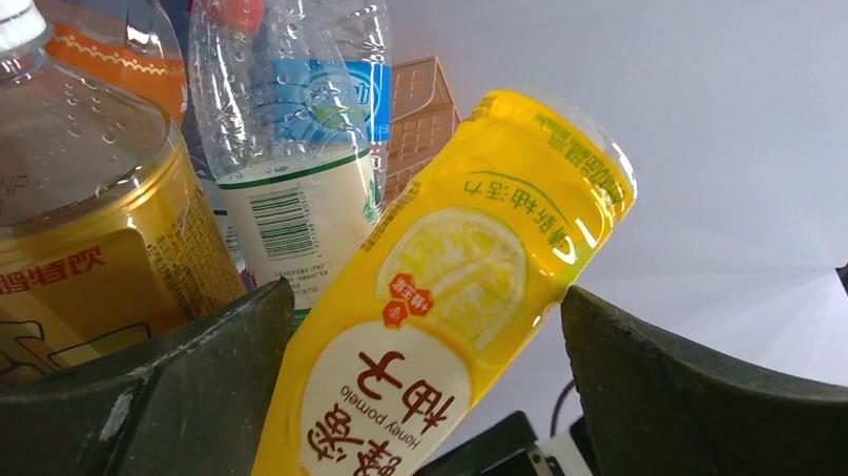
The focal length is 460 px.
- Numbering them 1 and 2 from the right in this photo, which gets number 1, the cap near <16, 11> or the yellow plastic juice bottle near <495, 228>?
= the yellow plastic juice bottle
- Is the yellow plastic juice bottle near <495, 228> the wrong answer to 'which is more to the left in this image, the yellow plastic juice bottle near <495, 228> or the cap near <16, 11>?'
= yes
